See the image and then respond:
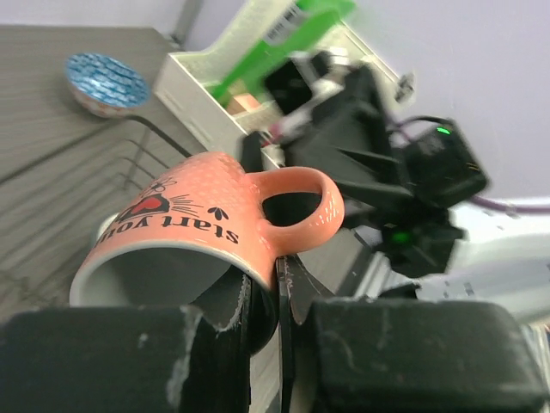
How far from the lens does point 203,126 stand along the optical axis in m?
0.620

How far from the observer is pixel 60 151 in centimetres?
45.4

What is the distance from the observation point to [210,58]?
0.663 metres

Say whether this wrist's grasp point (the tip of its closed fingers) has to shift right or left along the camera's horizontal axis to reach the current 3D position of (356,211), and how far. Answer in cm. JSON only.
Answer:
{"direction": "right", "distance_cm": 5.8}

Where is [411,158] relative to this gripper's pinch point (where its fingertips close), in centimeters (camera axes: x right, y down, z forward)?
(11.4, -5.9, 12.6)

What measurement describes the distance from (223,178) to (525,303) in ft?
1.417

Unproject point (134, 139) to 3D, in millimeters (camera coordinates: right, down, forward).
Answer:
(-232, -113, 552)

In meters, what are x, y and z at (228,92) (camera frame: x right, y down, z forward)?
(-0.086, -0.208, 0.605)

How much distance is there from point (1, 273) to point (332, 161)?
36.8 centimetres

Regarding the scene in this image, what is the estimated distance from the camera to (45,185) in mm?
424

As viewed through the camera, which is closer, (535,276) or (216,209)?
(216,209)

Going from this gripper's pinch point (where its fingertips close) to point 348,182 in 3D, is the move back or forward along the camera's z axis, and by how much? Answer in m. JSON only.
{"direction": "forward", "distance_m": 0.025}

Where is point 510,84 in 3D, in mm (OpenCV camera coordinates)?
(400, -211, 570)

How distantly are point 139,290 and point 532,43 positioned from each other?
683 millimetres

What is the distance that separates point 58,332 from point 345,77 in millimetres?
241

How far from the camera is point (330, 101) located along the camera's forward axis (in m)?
0.233

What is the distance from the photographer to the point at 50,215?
0.406m

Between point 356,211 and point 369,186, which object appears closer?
point 369,186

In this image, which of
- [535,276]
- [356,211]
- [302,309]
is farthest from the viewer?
[535,276]

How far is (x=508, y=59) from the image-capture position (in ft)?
1.833

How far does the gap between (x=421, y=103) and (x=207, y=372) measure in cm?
71.3

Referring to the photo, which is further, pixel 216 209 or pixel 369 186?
pixel 369 186

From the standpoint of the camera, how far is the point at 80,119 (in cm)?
51.4

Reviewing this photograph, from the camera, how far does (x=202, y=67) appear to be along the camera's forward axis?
2.171ft

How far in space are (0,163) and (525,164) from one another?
0.812 metres

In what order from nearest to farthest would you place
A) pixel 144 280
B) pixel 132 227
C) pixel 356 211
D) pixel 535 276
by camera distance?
pixel 132 227
pixel 144 280
pixel 356 211
pixel 535 276

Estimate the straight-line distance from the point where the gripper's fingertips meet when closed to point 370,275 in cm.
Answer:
58.9
